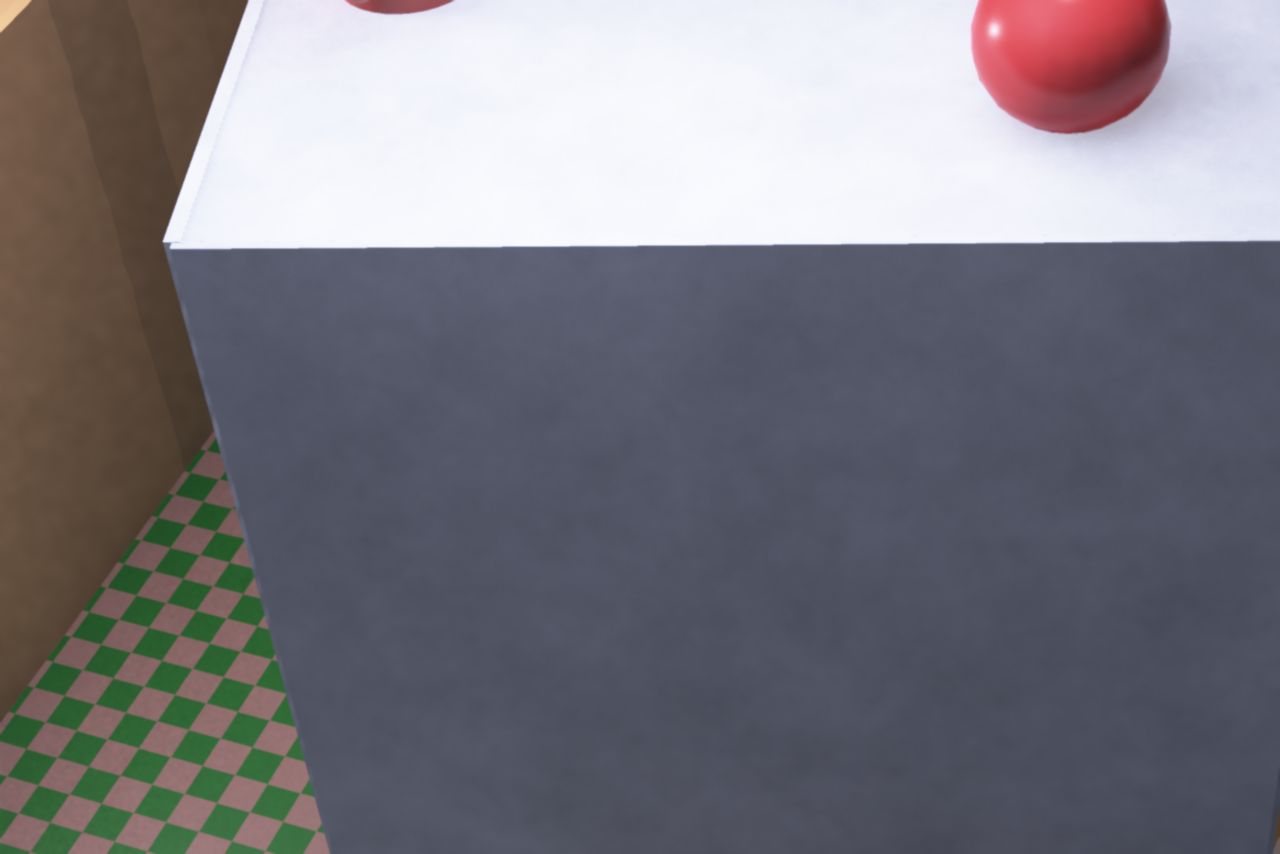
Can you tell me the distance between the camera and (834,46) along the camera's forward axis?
1.010 m

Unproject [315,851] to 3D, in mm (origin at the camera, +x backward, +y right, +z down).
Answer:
(-1390, -179, 234)

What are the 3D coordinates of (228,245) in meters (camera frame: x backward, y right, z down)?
(-0.949, -0.155, -0.068)

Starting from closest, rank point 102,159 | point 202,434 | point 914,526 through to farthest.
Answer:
point 914,526, point 102,159, point 202,434

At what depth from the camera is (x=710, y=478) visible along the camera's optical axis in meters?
1.009

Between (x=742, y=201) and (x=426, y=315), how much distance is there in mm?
128

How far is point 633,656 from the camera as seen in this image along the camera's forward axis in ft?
3.567

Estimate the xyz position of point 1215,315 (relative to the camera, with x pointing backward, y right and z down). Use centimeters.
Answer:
(-92.7, 21.2, -4.1)

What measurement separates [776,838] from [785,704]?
0.096 metres

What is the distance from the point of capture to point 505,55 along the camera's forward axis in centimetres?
102.5

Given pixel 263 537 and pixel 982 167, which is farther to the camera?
pixel 263 537

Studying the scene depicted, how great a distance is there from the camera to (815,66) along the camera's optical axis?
3.286 ft

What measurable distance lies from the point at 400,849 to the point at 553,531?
238 millimetres

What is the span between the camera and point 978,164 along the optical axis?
947 millimetres

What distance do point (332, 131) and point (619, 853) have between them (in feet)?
1.265

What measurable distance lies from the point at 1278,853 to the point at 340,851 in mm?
451

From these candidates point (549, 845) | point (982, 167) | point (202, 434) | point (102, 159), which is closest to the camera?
point (982, 167)

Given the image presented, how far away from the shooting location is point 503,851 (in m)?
1.192

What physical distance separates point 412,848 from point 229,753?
0.281m

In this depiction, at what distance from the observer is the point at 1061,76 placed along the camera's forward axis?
35.97 inches

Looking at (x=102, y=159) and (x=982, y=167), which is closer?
(x=982, y=167)

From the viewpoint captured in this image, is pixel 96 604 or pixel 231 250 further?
pixel 96 604

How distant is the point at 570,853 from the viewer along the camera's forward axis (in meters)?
1.188
